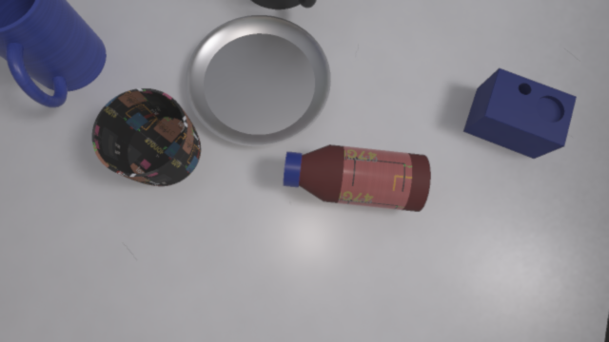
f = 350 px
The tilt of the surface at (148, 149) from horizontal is 0 deg.
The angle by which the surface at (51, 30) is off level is 90 deg.
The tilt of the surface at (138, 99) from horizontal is 89 deg.
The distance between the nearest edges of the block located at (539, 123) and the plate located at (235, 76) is 13 cm.
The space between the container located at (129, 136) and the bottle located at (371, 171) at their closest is 8 cm.
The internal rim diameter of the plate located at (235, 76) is 13 cm.
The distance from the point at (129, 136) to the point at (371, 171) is 22 cm.
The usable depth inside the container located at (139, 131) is 5 cm.
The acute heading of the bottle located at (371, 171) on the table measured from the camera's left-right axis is 6 deg.
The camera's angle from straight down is 14 deg.
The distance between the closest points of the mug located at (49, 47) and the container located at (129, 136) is 5 cm.
